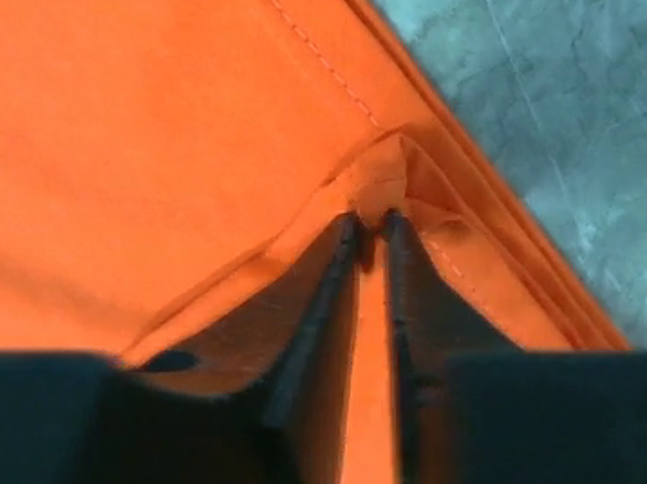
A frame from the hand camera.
**My fingers vs the orange cloth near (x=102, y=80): how far apart, left to right in millimeters?**
The TCP must translate sideways to align with the orange cloth, by 59 mm to the left.

**the depth at the orange cloth in millimeters?**
The camera depth at the orange cloth is 154 mm.

